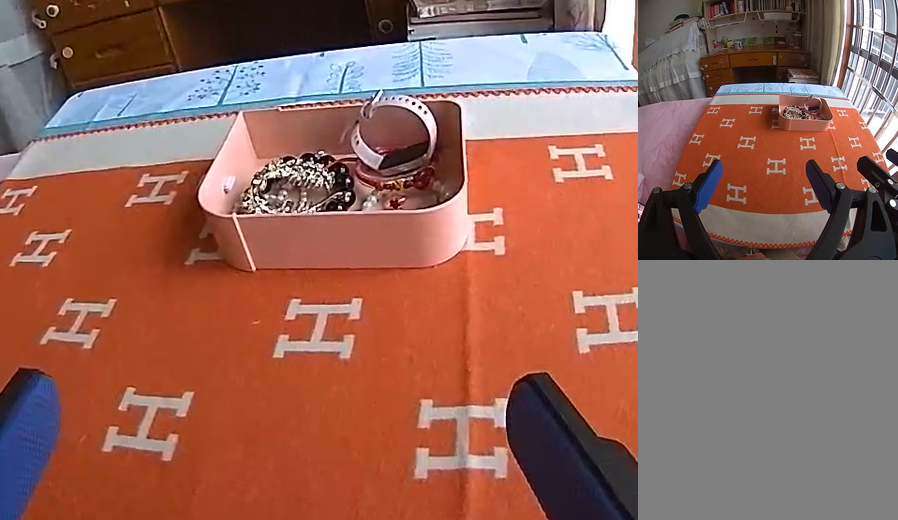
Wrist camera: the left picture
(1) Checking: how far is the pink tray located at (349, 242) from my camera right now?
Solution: around 364 millimetres
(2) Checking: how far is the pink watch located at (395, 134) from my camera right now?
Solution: around 440 millimetres
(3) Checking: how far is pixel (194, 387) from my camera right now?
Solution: around 325 millimetres
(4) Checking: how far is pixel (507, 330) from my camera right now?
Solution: around 313 millimetres
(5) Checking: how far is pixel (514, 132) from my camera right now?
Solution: around 446 millimetres
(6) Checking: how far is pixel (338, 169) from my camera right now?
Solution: around 428 millimetres
